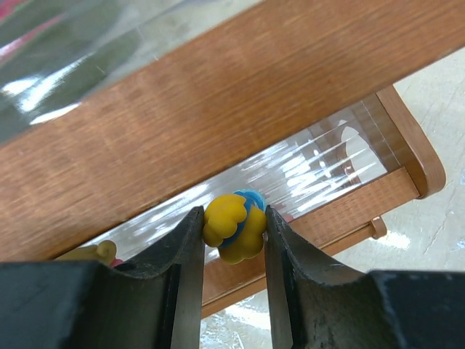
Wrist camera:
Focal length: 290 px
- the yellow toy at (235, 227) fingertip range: 1.9 cm
